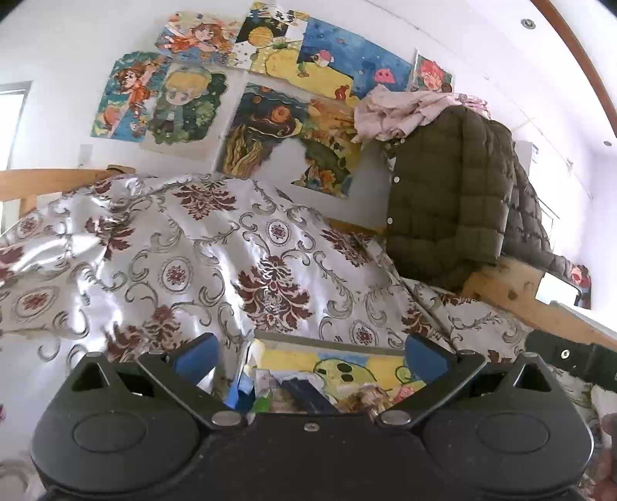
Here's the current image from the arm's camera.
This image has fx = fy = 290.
camera depth of point (467,51) (cm):
111
point (409,375) z-depth (cm):
46
3D dist point (68,253) to point (254,272) (cm):
36
point (467,51) / point (96,227) distance (cm):
185
point (190,204) → point (326,88) length (cm):
76
point (190,204) z distance from camera (cm):
63
point (254,272)/point (68,253) farther from lens:
point (254,272)
point (326,88) depth beyond point (96,227) (cm):
55
